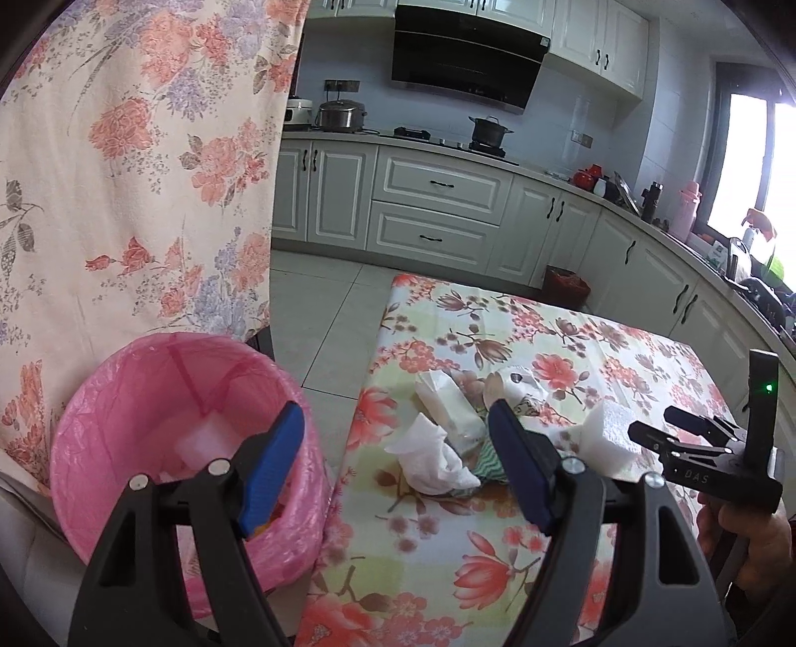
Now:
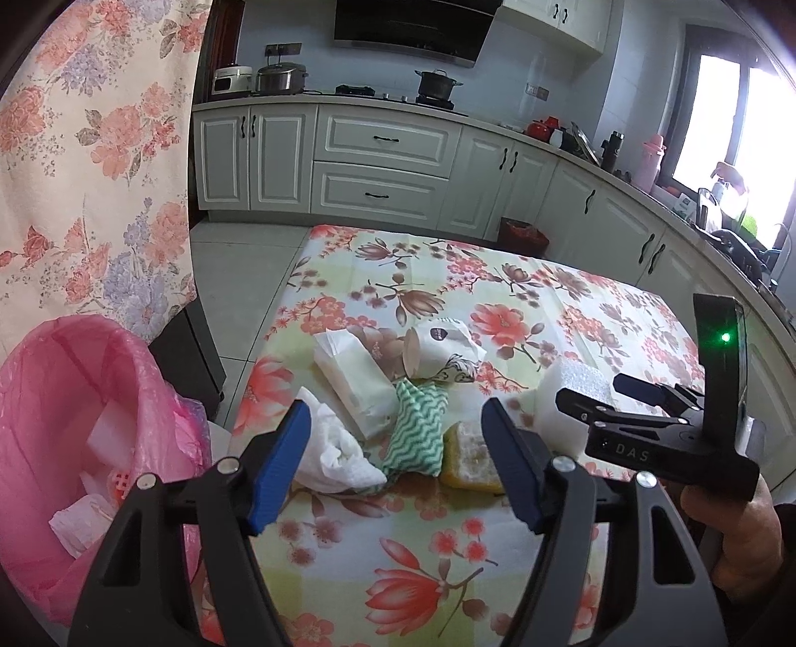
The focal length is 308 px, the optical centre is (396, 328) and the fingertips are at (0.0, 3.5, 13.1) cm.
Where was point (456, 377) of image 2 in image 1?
[527, 411]
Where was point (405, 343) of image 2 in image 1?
[485, 383]
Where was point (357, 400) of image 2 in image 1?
[455, 426]
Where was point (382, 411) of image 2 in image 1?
[474, 434]
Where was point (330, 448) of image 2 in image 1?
[442, 458]
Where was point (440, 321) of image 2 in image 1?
[515, 367]
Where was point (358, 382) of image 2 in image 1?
[455, 412]
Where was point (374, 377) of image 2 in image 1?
[467, 408]
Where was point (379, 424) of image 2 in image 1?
[470, 444]
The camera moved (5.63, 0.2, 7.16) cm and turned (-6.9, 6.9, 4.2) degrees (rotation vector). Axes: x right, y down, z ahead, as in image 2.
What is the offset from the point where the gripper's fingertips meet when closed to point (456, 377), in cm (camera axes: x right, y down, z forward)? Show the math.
Match in image 1: (527, 411)
Lens distortion: too large to triangulate
Estimated depth ≈ 24.4 cm
Right of the camera ≈ 4.9 cm
Down from the camera ≈ 4.0 cm
From the fingertips = (right, down, depth) - fingertips = (4.9, 4.0, 24.4) - (0.0, 3.5, 13.1) = (4.9, 0.5, 11.3) cm
Between the fingers? no
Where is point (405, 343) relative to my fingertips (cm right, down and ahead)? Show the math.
Match in image 1: (485, 383)
Lens distortion: too large to triangulate
Estimated depth ≈ 27.4 cm
Right of the camera = (x - centre x) * depth / focal length = (405 - 396) * 27.4 / 308 = 0.8 cm
Down from the camera = (y - centre y) * depth / focal length = (343 - 328) * 27.4 / 308 = 1.3 cm
From the fingertips = (right, down, depth) - fingertips = (0.8, 1.3, 27.4) - (0.0, 3.5, 13.1) = (0.8, -2.2, 14.3) cm
Between the fingers? no
